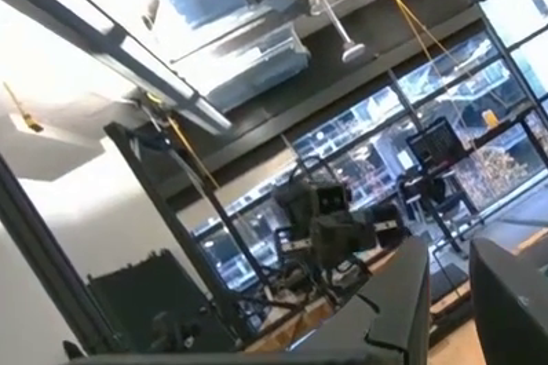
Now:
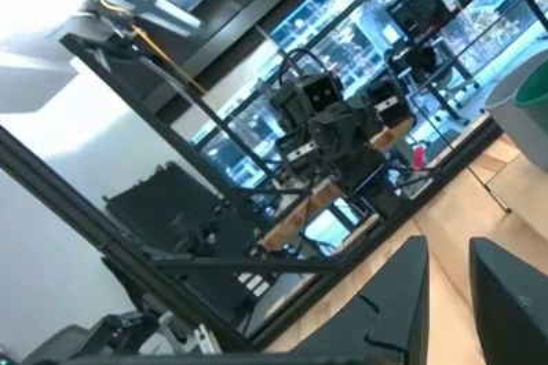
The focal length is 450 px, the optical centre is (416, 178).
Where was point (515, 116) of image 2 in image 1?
hidden
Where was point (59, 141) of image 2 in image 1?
[66, 212]
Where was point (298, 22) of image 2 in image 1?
[319, 135]
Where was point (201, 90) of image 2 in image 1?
[215, 184]
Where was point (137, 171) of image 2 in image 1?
[130, 254]
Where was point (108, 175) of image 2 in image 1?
[101, 253]
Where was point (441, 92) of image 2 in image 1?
[446, 223]
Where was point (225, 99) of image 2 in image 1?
[235, 197]
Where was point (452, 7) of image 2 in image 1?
[467, 146]
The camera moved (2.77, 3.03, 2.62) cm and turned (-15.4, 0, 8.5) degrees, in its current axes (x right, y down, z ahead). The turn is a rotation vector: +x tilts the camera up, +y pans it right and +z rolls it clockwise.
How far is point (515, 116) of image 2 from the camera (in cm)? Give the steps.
Match in image 1: hidden, so can't triangulate
Depth by eye: about 39.1 cm
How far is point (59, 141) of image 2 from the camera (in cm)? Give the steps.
Match in image 1: (66, 212)
Lens distortion: too large to triangulate
Depth by eye: about 349.3 cm
